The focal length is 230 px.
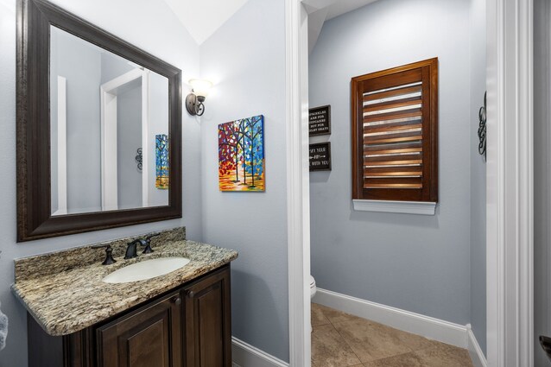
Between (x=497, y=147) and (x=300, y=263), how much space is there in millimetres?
1092

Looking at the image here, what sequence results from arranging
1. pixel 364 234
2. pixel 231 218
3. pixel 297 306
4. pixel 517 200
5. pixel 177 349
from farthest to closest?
pixel 364 234 → pixel 231 218 → pixel 297 306 → pixel 177 349 → pixel 517 200

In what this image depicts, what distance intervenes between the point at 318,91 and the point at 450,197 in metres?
1.55

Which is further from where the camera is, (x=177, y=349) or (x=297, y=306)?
(x=297, y=306)

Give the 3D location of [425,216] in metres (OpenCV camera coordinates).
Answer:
(1.26, 0.28, 1.96)

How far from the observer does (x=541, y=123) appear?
89 cm

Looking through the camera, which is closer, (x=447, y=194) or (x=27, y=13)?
(x=27, y=13)

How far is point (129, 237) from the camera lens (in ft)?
4.72

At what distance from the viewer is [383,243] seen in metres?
2.13

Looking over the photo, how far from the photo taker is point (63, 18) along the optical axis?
1.17 metres

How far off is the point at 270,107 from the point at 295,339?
147 cm

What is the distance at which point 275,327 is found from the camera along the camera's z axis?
153cm

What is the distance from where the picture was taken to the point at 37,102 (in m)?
1.09

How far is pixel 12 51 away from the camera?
41.1 inches

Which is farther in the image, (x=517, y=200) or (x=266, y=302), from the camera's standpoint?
(x=266, y=302)

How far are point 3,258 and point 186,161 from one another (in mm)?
1046

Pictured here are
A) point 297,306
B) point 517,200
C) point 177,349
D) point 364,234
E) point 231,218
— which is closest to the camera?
point 517,200

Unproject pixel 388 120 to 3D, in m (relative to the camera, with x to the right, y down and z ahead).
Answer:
(1.00, -0.56, 2.06)

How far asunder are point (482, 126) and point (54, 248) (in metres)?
2.50

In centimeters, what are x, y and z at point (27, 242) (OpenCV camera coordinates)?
(-114, 27, 107)

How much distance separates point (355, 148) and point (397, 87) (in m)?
0.62

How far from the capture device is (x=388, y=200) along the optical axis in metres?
2.06

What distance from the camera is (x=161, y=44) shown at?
1631 millimetres
